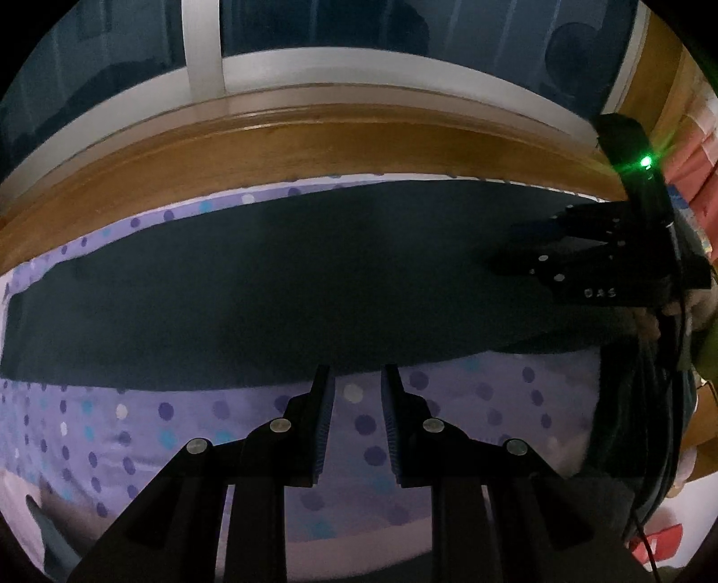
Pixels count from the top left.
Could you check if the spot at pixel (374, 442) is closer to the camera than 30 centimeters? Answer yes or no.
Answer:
Yes
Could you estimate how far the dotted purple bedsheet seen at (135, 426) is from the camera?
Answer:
About 12.5 centimeters
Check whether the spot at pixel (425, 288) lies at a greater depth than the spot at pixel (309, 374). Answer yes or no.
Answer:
Yes
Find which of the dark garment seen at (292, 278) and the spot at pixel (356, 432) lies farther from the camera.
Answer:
The dark garment seen at (292, 278)
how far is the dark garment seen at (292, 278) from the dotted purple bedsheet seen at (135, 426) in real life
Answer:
About 15.1 centimeters
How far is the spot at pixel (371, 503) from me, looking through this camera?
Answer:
About 12.8 centimeters
